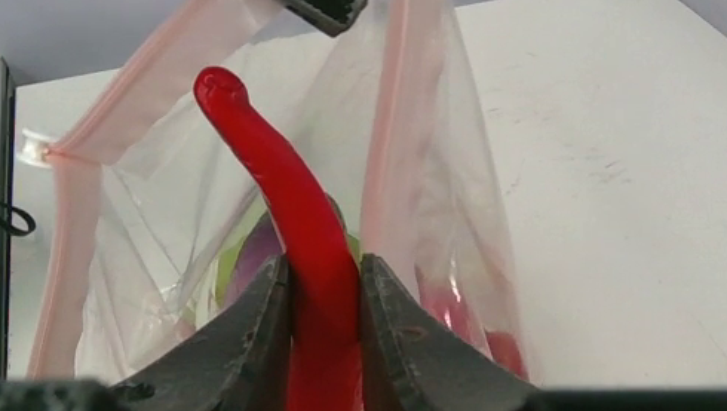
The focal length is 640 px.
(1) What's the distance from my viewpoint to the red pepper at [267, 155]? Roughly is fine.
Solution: Depth: 14 centimeters.
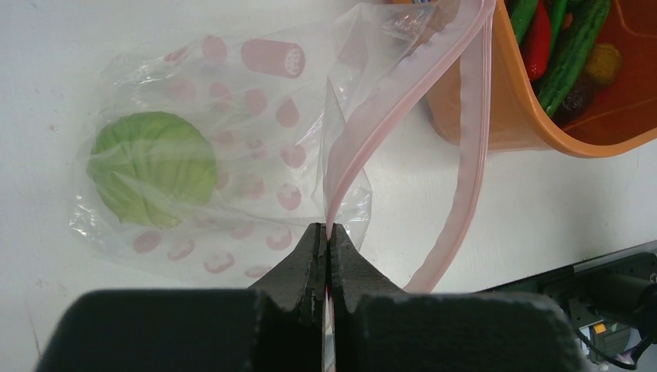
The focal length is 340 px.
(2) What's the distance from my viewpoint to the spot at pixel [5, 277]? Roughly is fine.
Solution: Depth: 30 centimeters.
